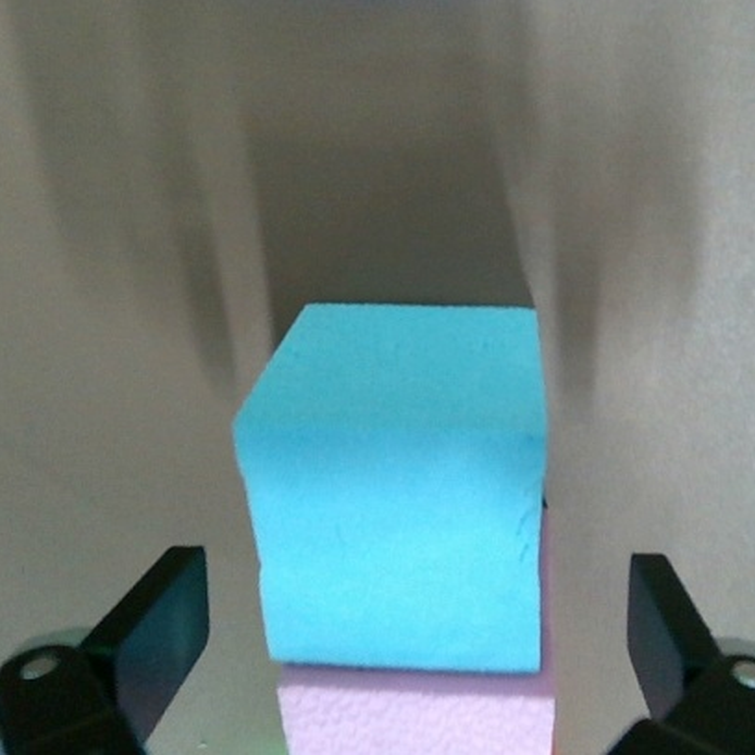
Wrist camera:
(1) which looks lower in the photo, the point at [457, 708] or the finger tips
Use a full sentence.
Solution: In the photo, the point at [457, 708] appears lower than the finger tips.
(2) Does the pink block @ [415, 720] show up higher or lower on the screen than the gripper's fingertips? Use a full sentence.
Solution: The pink block @ [415, 720] is lower in the picture.
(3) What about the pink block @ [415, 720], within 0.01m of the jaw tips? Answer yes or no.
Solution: No.
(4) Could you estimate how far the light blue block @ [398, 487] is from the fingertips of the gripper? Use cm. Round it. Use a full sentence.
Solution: Measured at the fingertips, my distance to the light blue block @ [398, 487] is 4cm.
